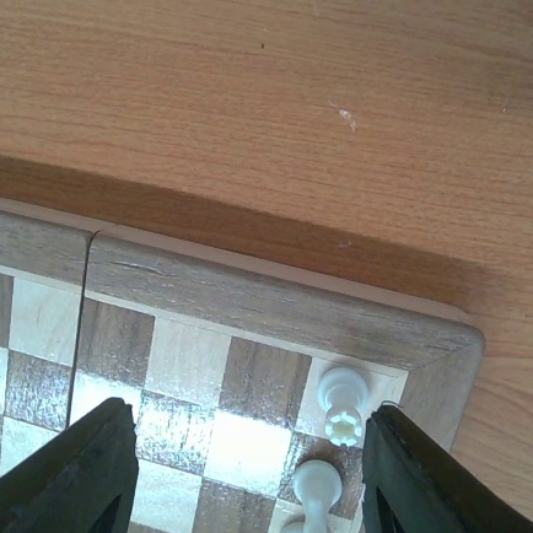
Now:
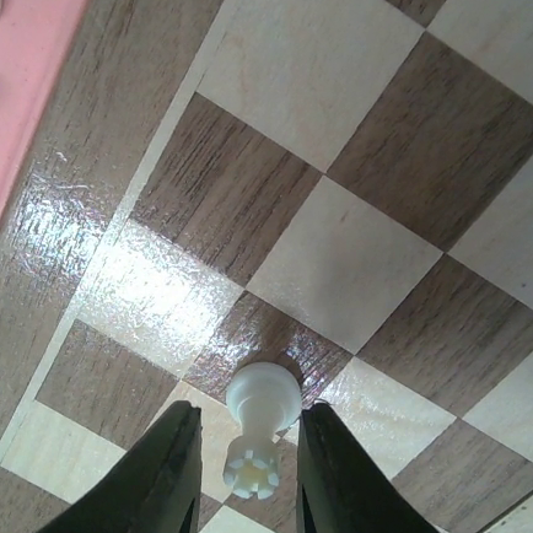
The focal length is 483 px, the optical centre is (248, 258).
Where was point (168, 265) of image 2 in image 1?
out of view
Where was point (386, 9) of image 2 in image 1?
out of view
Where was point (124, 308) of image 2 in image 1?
out of view
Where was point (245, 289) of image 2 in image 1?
out of view
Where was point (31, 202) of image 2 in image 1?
out of view
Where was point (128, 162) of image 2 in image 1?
out of view
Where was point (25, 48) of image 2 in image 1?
out of view
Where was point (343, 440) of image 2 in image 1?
on the gripper
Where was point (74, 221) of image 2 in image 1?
out of view
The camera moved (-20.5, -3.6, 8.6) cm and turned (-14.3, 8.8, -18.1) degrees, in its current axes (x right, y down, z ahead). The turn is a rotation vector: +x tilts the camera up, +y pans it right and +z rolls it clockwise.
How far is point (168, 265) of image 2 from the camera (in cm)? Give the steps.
Match in image 1: out of view, so can't triangulate
Estimated depth: about 10.7 cm
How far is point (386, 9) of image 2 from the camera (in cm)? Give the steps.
Match in image 1: out of view, so can't triangulate
Estimated depth: about 8.2 cm
